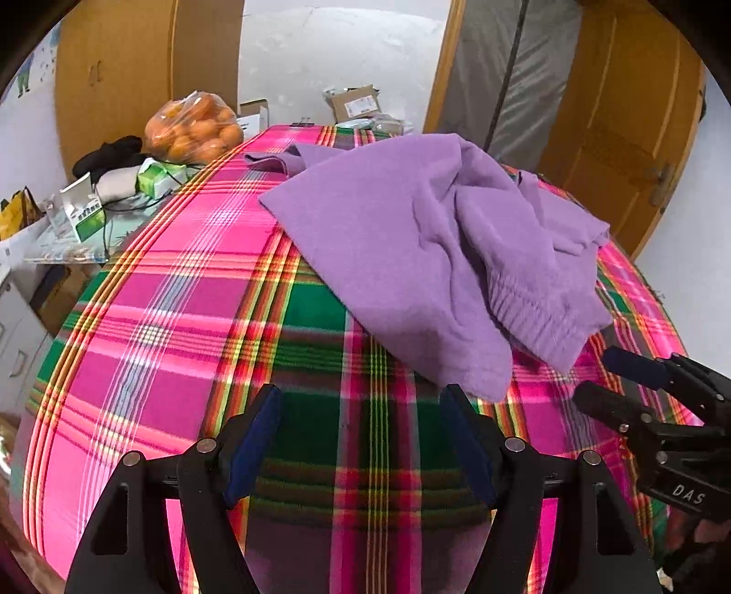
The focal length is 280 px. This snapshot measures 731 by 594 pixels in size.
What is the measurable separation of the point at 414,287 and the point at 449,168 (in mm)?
109

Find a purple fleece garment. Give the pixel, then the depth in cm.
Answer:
(411, 247), 16.7 cm

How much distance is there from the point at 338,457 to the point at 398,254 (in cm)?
11.6

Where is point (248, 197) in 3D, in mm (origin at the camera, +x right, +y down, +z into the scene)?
(-120, -122, 259)

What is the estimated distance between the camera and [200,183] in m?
0.275

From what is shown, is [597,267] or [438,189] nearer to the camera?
[438,189]

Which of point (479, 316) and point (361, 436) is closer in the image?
point (361, 436)

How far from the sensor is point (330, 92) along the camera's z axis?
3.312ft

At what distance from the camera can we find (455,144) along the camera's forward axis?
19.4cm

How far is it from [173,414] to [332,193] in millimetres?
164

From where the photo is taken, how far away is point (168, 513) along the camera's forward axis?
0.081m

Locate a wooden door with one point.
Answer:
[617, 137]

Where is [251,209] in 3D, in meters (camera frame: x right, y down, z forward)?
(-0.108, -0.101, 0.242)

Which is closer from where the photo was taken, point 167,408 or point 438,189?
point 167,408

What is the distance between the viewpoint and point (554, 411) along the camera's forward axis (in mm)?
142

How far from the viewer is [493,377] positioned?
13.6 centimetres

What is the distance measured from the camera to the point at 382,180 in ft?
0.592

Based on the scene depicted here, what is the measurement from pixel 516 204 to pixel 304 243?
164 millimetres

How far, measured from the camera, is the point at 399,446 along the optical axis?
0.408 ft
